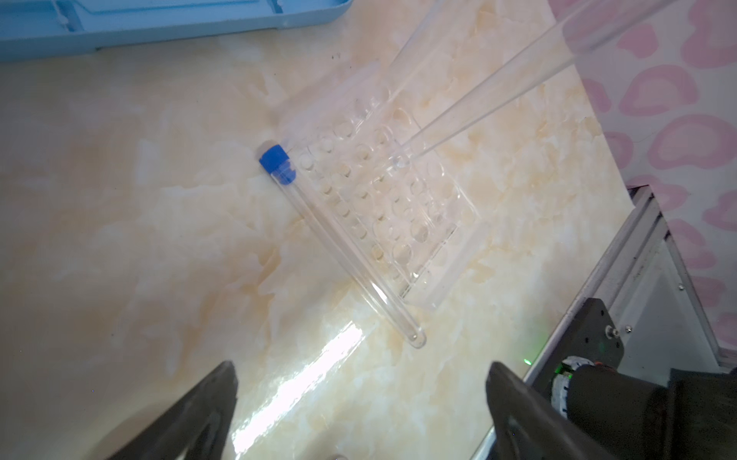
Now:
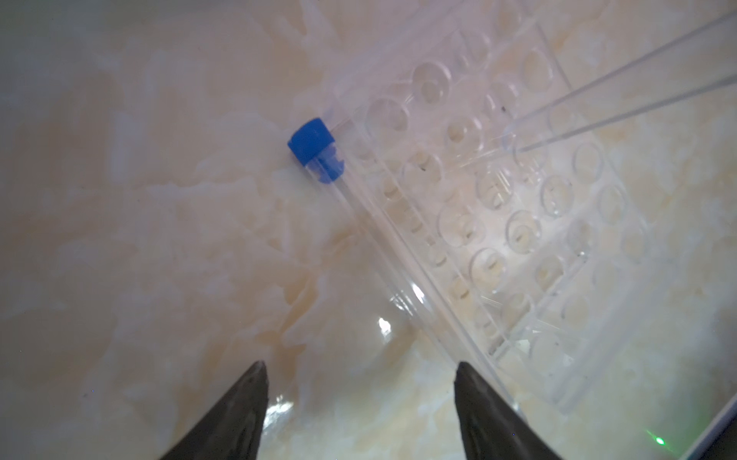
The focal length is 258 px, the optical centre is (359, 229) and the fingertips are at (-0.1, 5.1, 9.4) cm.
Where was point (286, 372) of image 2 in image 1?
[261, 313]
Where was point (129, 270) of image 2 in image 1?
[147, 245]
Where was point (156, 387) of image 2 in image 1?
[167, 327]
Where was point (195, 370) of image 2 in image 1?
[196, 313]
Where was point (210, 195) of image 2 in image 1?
[206, 193]
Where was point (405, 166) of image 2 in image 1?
[336, 175]
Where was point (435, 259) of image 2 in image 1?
[359, 234]
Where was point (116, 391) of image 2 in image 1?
[136, 331]
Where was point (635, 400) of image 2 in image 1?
[498, 325]
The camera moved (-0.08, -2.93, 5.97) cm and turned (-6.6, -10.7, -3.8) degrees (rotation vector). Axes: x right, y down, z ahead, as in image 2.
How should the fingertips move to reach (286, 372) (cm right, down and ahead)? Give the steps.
Same point in image 1: (261, 313)
Lens distortion: small
Corrected for the turn = (261, 313) rotated by (6.6, 10.7, 3.8) degrees = (311, 273)
Disparity in y = 273 - 372 = -99 px
Pixels from centre = 273 - 229 = 44 px
Depth = (focal length * move down - pixels from centre * move ahead) / disparity = (258 * (-2.93) - 44 * 5.97) / (-99) = (-755.94 - 262.68) / (-99) = -1018.62 / (-99) = 10.3 cm
Right of the camera: about -2.9 cm
Down from the camera: about 5.4 cm
From the fingertips = (right, down, depth) - fingertips = (-2.9, 5.4, 10.3) - (-0.1, 5.1, 9.4) = (-2.8, 0.3, 0.9) cm
Would the fingertips close on that exact spot? maybe
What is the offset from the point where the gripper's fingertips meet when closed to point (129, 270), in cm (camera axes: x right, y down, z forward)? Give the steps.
Same point in image 1: (147, 245)
Lens distortion: small
Corrected for the turn = (147, 245) rotated by (6.6, 10.7, 3.8) degrees = (218, 204)
Disparity in x = 218 - 129 = 89 px
Pixels from centre = 218 - 359 = -141 px
Depth = (focal length * move right - pixels from centre * move ahead) / disparity = (258 * (-0.08) - (-141) * 5.97) / 89 = (-20.64 - (-841.77)) / 89 = 821.13 / 89 = 9.2 cm
Right of the camera = (x - centre x) * depth / focal length = (129 - 359) * 9.2 / 258 = -8.2 cm
Down from the camera = (y - centre y) * depth / focal length = (270 - 229) * 9.2 / 258 = 1.5 cm
From the fingertips = (right, down, depth) - fingertips = (-8.2, 1.5, 9.2) - (-0.1, 5.1, 9.4) = (-8.1, -3.6, -0.2) cm
Would the fingertips close on that exact spot? no
